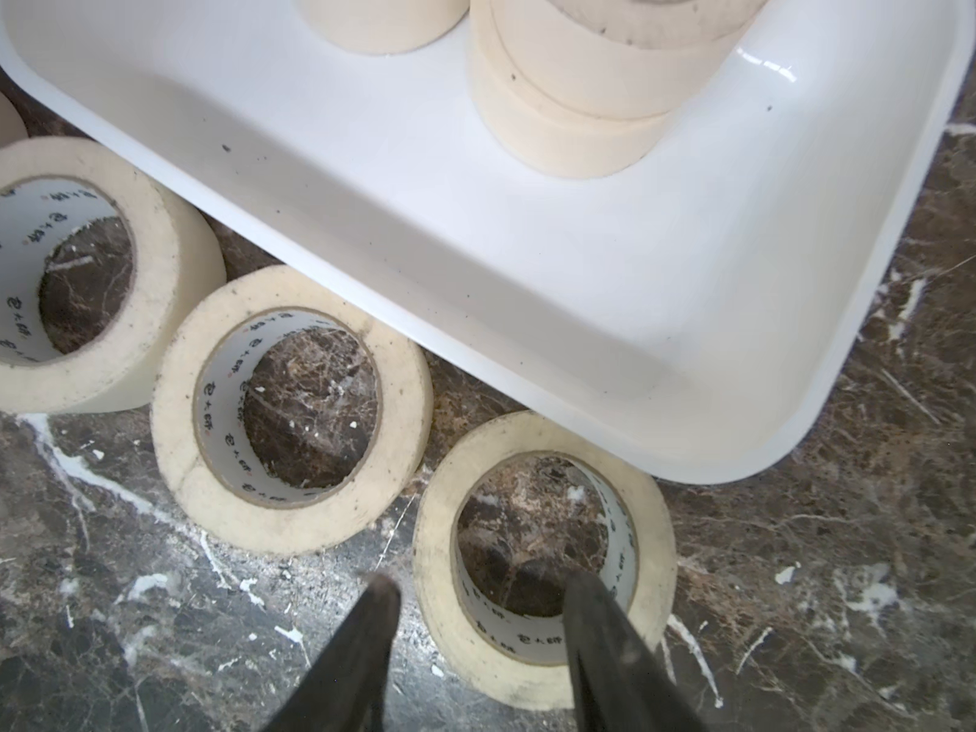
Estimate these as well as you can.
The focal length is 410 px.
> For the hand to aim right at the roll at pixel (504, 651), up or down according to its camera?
down
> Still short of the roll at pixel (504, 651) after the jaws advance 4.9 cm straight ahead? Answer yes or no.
no
